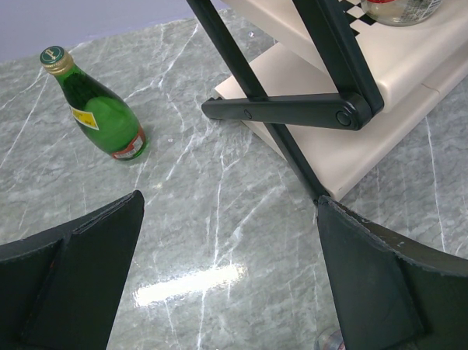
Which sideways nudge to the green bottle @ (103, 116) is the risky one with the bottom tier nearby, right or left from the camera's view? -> Right.
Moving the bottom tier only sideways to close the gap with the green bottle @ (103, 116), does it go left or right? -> Left.
